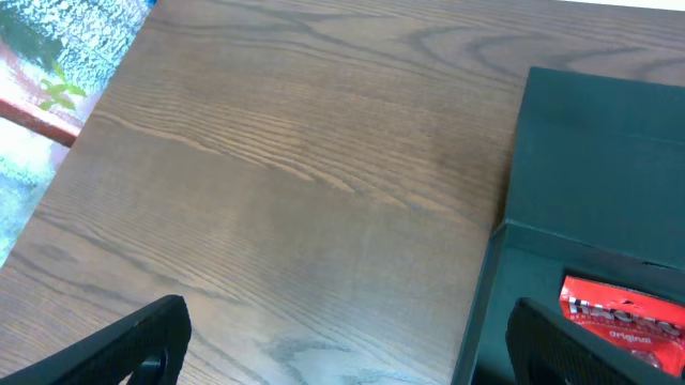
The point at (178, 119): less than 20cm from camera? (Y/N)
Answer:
N
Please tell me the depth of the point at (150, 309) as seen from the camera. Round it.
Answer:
Approximately 8cm
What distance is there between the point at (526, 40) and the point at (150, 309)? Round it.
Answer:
Approximately 55cm
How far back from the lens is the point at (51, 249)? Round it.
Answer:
Approximately 54cm
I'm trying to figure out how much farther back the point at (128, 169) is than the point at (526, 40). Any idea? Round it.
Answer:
Approximately 8cm
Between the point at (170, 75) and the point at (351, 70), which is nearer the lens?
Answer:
The point at (351, 70)
